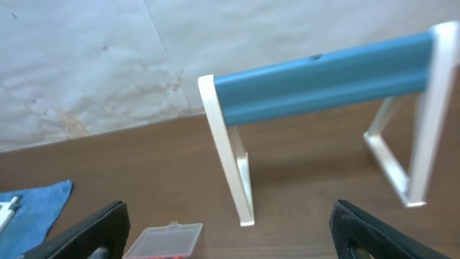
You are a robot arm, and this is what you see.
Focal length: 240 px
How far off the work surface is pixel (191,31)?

It's 0.235 m up.

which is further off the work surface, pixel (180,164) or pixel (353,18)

It's pixel (353,18).

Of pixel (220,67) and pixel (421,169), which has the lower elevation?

It's pixel (421,169).

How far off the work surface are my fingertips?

The tips are 0.346 m up.

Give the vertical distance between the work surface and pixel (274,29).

It's 0.193 m up.

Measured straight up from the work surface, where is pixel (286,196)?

It's 0.000 m up.

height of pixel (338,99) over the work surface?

It's 0.220 m up.

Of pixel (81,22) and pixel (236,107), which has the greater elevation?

It's pixel (81,22).

